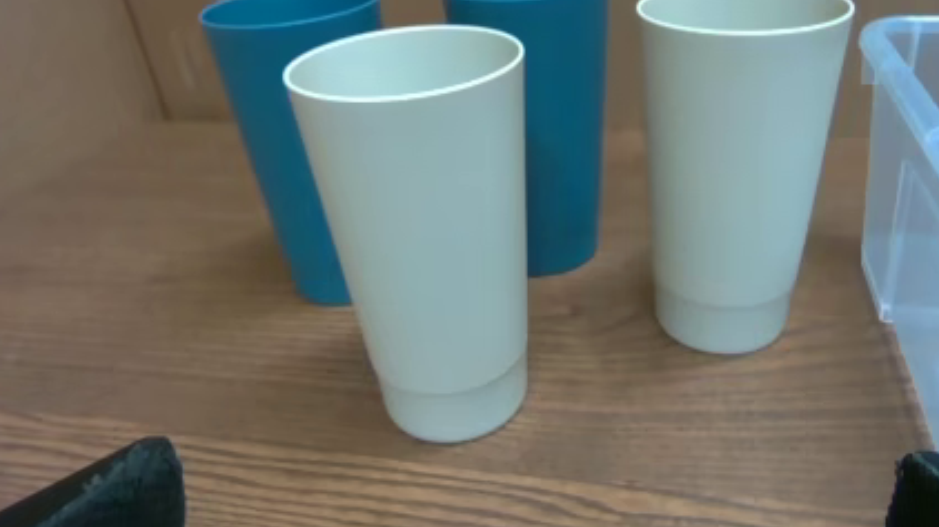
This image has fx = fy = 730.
How far do the fingertips need to slide left or right to match up with the blue cup at (552, 30), in centimetres?

0.5cm right, roughly.

Range to the blue cup at (552, 30), in centimetres?

I'd estimate 35.5cm.

